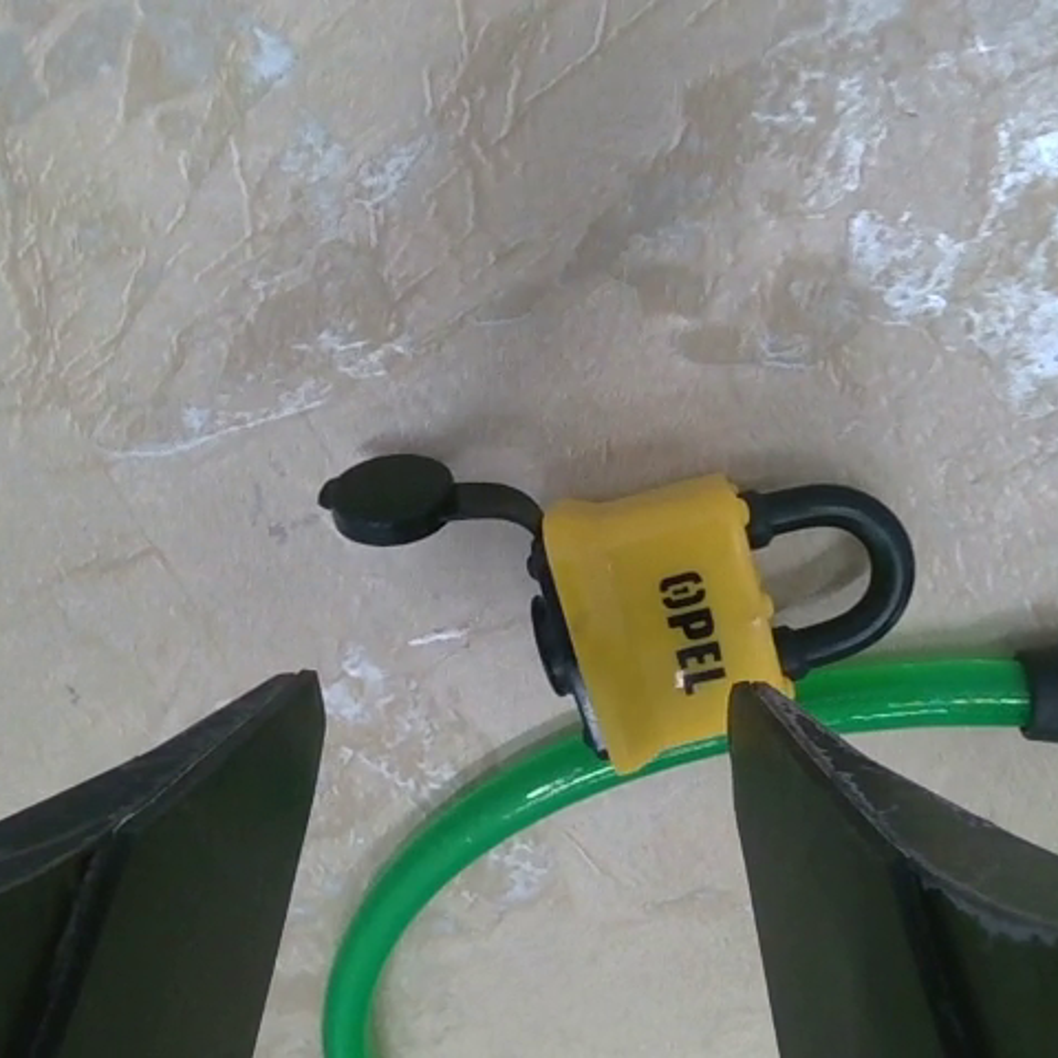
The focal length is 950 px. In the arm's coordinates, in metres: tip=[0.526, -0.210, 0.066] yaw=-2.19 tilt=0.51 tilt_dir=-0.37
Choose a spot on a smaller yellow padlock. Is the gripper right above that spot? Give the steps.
Smaller yellow padlock: at (651, 605)
Where the gripper would land: (540, 639)
Offset right in the image ≈ 0.019 m
Offset up in the image ≈ 0.008 m
Image right, in the arm's axes = (cos(yaw), sin(yaw)) = (cos(-2.19), sin(-2.19)) = (-0.580, -0.814)
Image up, in the arm's axes = (-sin(yaw), cos(yaw)) = (0.814, -0.580)
Move = offset right × image right + offset up × image up = 0.019 × (-0.580, -0.814) + 0.008 × (0.814, -0.580) = (-0.005, -0.020) m
Goal = tip + move = (0.526, -0.210) + (-0.005, -0.020) = (0.521, -0.230) m
Length of the move = √((-0.005)² + (-0.020)²) = 0.021 m
Lined up (within 0.02 m)? 0.021 ≥ 0.02, so no
